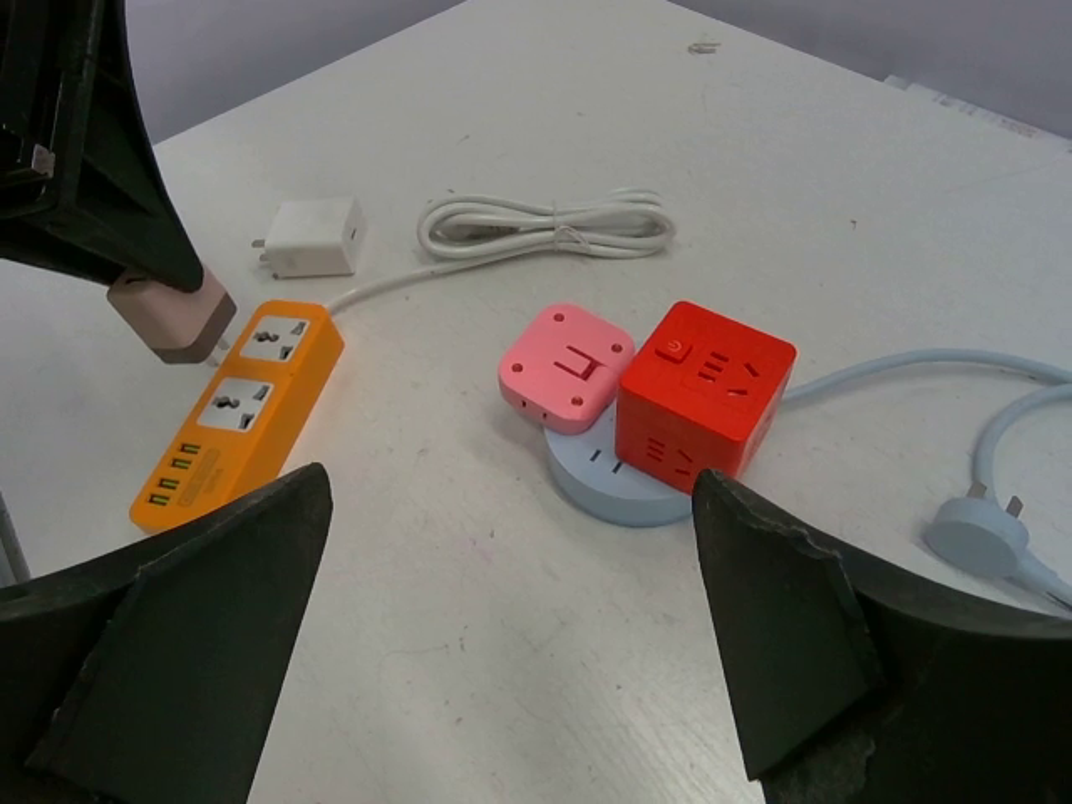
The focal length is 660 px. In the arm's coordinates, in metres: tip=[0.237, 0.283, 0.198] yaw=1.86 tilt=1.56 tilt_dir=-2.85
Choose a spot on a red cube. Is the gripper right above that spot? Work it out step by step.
Red cube: at (706, 381)
Spot straight below the gripper: (560, 703)
Gap right in the picture ≈ 0.069 m
Gap up in the picture ≈ 0.102 m
Picture right, in the arm's axes = (cos(yaw), sin(yaw)) = (cos(1.86), sin(1.86)) = (-0.285, 0.958)
Picture up, in the arm's axes = (-sin(yaw), cos(yaw)) = (-0.958, -0.285)
Move = gap right × picture right + gap up × picture up = 0.069 × (-0.285, 0.958) + 0.102 × (-0.958, -0.285) = (-0.117, 0.037) m
Goal = tip + move = (0.237, 0.283) + (-0.117, 0.037) = (0.120, 0.320) m
Distance to move = √((-0.117)² + 0.037²) = 0.123 m
Lined up (within 0.02 m)? 0.123 ≥ 0.02, so no
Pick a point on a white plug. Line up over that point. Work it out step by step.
White plug: at (314, 238)
Spot straight below the gripper: (560, 703)
Gap right in the picture ≈ -0.161 m
Gap up in the picture ≈ 0.289 m
Picture right, in the arm's axes = (cos(yaw), sin(yaw)) = (cos(1.86), sin(1.86)) = (-0.285, 0.958)
Picture up, in the arm's axes = (-sin(yaw), cos(yaw)) = (-0.958, -0.285)
Move = gap right × picture right + gap up × picture up = -0.161 × (-0.285, 0.958) + 0.289 × (-0.958, -0.285) = (-0.231, -0.237) m
Goal = tip + move = (0.237, 0.283) + (-0.231, -0.237) = (0.006, 0.046) m
Distance to move = √((-0.231)² + (-0.237)²) = 0.331 m
Already lined up (within 0.02 m)? 0.331 ≥ 0.02, so no
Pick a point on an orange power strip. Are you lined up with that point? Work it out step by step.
Orange power strip: at (231, 444)
Spot straight below the gripper: (560, 703)
Gap right in the picture ≈ -0.172 m
Gap up in the picture ≈ 0.123 m
Picture right, in the arm's axes = (cos(yaw), sin(yaw)) = (cos(1.86), sin(1.86)) = (-0.285, 0.958)
Picture up, in the arm's axes = (-sin(yaw), cos(yaw)) = (-0.958, -0.285)
Move = gap right × picture right + gap up × picture up = -0.172 × (-0.285, 0.958) + 0.123 × (-0.958, -0.285) = (-0.069, -0.200) m
Goal = tip + move = (0.237, 0.283) + (-0.069, -0.200) = (0.168, 0.083) m
Distance to move = √((-0.069)² + (-0.200)²) = 0.212 m
Lined up (within 0.02 m)? 0.212 ≥ 0.02, so no
